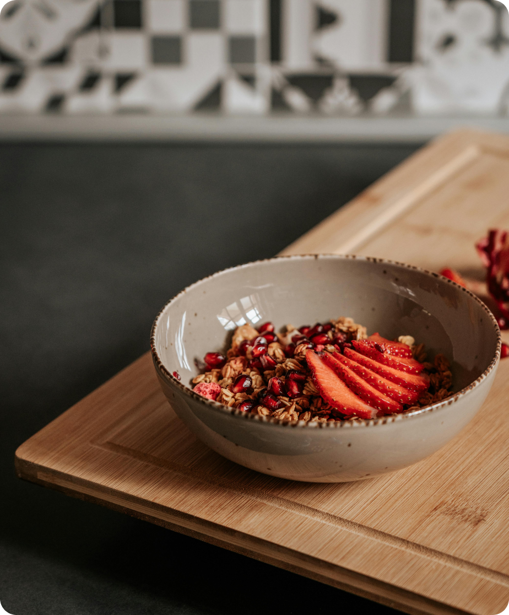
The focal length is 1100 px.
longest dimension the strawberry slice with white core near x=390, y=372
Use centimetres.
4.0
